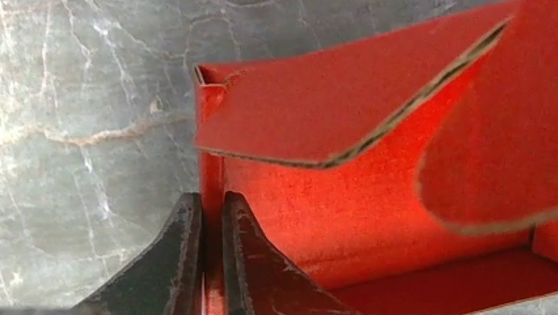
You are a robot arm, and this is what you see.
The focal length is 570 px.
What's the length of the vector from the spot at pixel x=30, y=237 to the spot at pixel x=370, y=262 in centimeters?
10.6 centimeters
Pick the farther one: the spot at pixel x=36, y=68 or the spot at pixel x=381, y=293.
the spot at pixel x=381, y=293
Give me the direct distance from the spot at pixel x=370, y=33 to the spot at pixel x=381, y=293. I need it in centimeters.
8.2 centimeters
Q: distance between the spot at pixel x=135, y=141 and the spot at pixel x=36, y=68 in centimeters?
3.6 centimeters
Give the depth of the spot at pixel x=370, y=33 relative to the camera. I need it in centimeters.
18.0 centimeters
